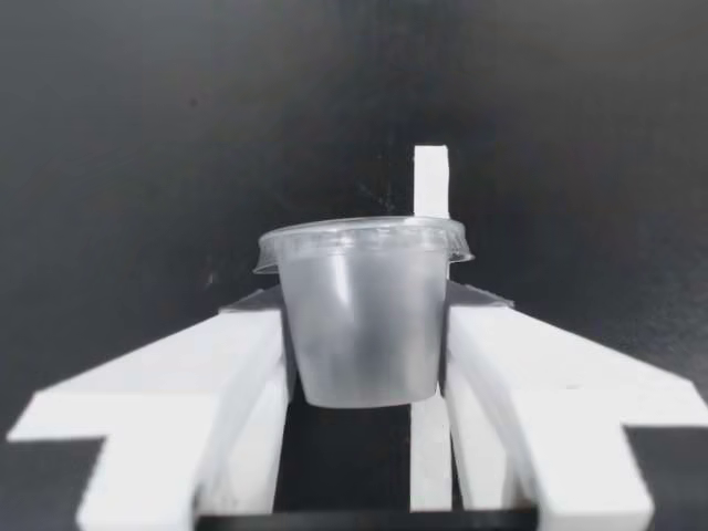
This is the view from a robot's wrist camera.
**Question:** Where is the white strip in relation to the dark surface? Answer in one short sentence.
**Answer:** The white strip is on the dark surface.

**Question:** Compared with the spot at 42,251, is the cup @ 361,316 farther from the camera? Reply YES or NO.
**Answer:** NO

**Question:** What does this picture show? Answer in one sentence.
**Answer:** A white two-fingered gripper holds a small translucent plastic cup with a clear lid above a dark surface with a white strip on it.

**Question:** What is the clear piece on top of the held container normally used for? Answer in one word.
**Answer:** Covering

